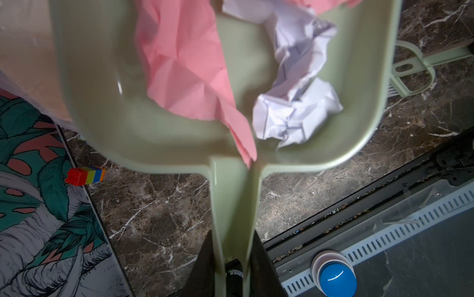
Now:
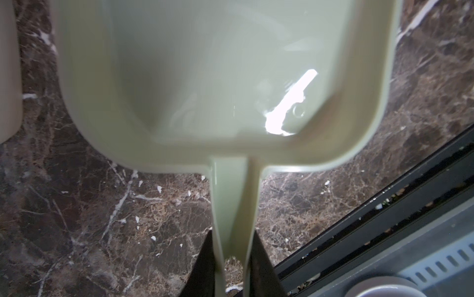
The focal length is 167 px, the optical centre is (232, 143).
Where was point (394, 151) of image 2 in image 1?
[341, 186]
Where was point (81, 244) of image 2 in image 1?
[179, 193]
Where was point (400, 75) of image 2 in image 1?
hidden
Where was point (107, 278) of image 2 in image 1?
[181, 218]
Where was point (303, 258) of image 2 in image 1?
[295, 232]
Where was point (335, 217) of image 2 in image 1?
[314, 212]
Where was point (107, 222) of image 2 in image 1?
[201, 183]
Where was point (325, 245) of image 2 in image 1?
[307, 227]
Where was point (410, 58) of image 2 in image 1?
hidden
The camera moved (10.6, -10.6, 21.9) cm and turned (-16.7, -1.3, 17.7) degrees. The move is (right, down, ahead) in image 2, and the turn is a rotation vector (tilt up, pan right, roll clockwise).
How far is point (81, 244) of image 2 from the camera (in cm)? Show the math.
Same point in image 1: (179, 193)
Lens distortion: small, but non-square pixels can throw off triangulation
Estimated depth ≈ 23.1 cm
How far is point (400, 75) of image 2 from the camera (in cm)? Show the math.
Same point in image 1: hidden, so can't triangulate
Estimated depth ≈ 13.7 cm
